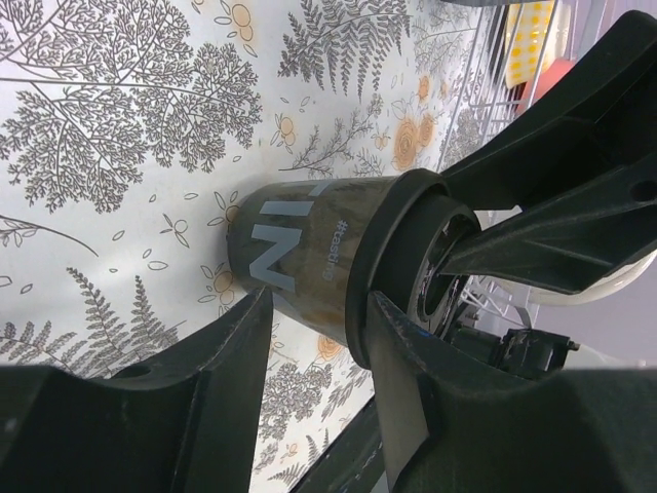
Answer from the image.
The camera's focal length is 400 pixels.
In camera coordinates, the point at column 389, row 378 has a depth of 9.0 cm.
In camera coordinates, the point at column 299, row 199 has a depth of 18.6 cm.
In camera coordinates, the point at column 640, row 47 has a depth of 16.3 cm.
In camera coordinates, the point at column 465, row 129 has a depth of 45.5 cm.
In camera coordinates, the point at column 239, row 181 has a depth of 21.2 cm.
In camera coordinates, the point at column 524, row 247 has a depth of 17.7 cm.
